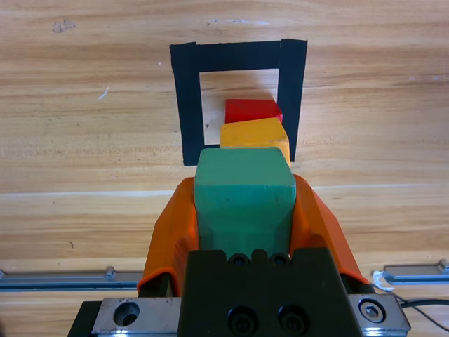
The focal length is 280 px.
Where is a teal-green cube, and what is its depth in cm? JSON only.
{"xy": [245, 186], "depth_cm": 11.2}
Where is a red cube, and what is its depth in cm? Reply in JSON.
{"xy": [240, 110], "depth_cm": 20.1}
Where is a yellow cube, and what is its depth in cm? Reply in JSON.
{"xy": [265, 133], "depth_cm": 17.0}
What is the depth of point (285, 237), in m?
0.120
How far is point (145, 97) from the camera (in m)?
0.226
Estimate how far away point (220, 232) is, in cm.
11.9
